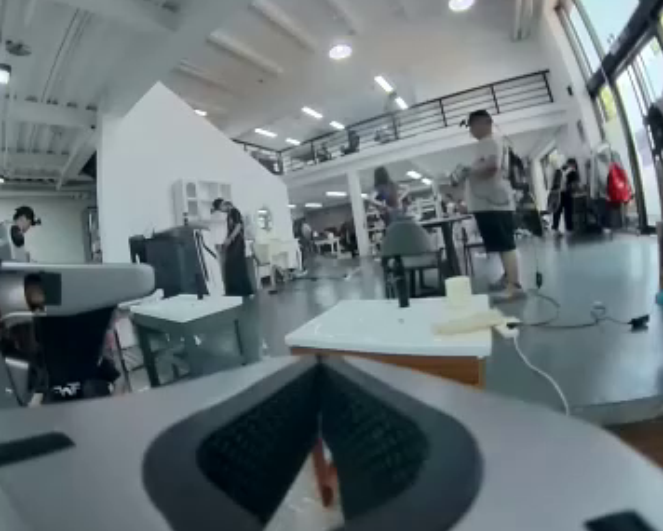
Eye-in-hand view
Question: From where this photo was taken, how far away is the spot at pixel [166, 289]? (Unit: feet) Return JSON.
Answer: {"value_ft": 9.3}

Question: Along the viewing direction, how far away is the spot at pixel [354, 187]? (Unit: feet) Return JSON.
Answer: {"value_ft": 24.8}

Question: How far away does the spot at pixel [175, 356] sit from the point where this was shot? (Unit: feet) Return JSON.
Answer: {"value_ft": 5.7}

